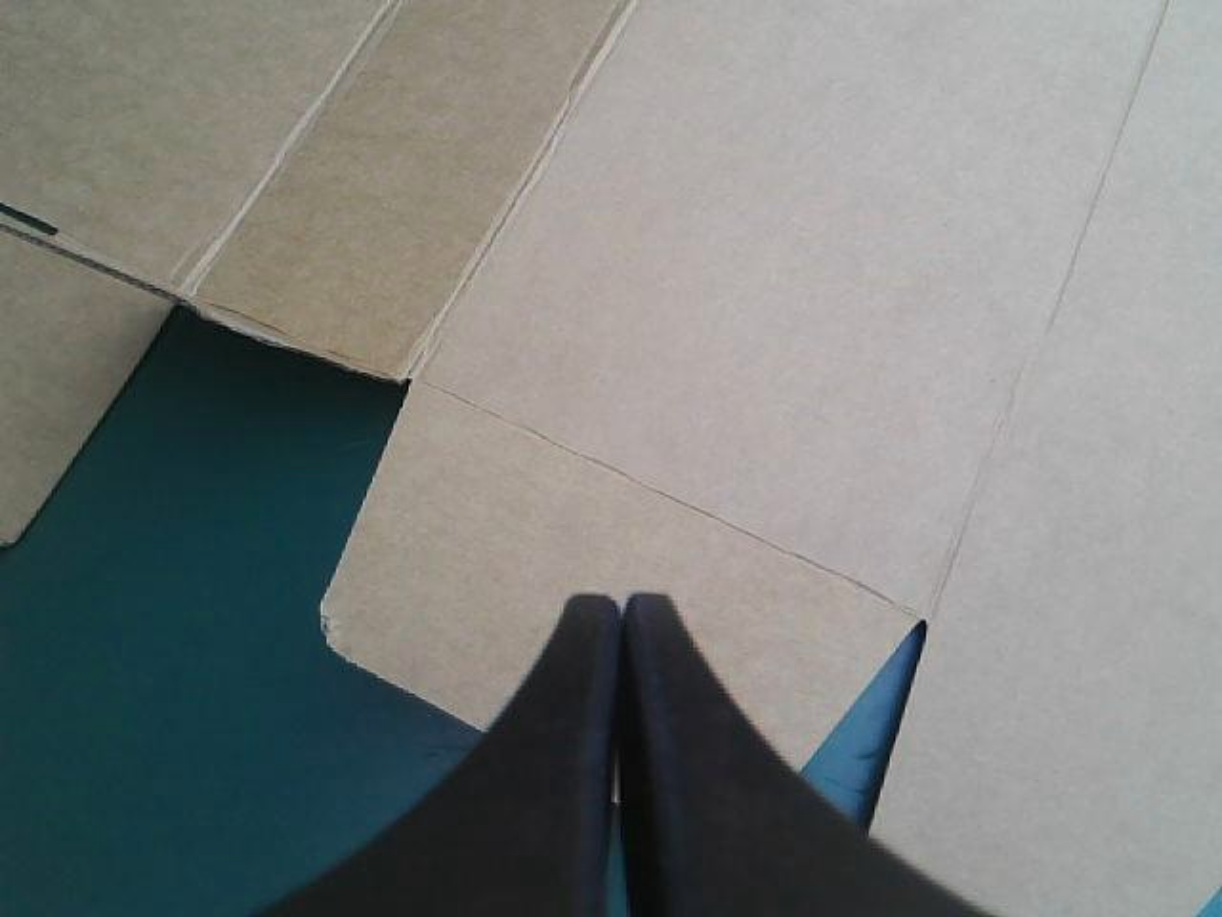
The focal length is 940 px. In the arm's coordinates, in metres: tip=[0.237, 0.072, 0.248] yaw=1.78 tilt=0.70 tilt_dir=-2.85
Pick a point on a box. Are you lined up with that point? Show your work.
Box: at (823, 230)
Going straight down, the gripper lands at: (648, 706)
Gap right in the image ≈ 0.062 m
Gap up in the image ≈ 0.161 m
Image right, in the arm's axes = (cos(yaw), sin(yaw)) = (cos(1.78), sin(1.78)) = (-0.208, 0.978)
Image up, in the arm's axes = (-sin(yaw), cos(yaw)) = (-0.978, -0.208)
Move = gap right × image right + gap up × image up = 0.062 × (-0.208, 0.978) + 0.161 × (-0.978, -0.208) = (-0.170, 0.027) m
Goal = tip + move = (0.237, 0.072) + (-0.170, 0.027) = (0.067, 0.099) m
Length of the move = √((-0.170)² + 0.027²) = 0.172 m
Lined up (within 0.02 m)? 0.172 ≥ 0.02, so no
